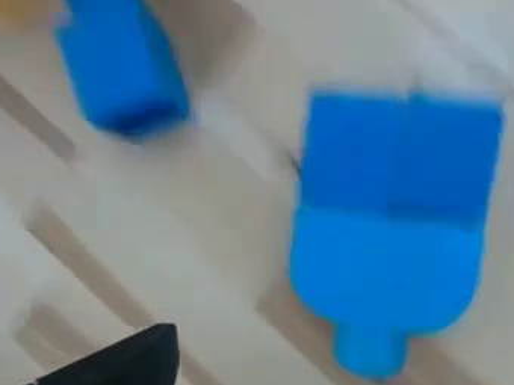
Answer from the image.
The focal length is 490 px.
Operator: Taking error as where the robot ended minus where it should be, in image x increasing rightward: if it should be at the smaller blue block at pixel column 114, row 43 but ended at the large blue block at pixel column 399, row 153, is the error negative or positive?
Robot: positive
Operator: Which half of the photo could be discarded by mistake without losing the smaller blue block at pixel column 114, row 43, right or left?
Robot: right
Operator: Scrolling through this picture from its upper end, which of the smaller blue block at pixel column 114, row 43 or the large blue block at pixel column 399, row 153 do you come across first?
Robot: the smaller blue block
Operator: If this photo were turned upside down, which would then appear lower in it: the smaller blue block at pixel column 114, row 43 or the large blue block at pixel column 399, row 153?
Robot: the smaller blue block
